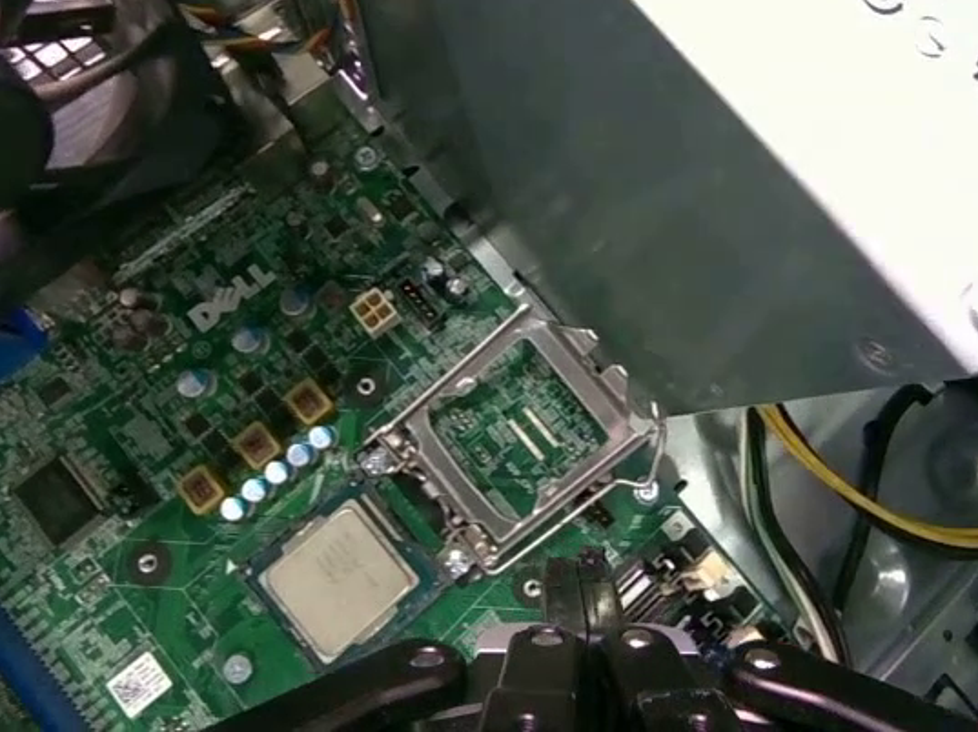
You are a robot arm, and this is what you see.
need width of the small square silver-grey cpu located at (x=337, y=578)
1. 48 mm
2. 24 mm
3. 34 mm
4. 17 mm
3.

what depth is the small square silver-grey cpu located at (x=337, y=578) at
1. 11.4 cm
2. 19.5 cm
2.

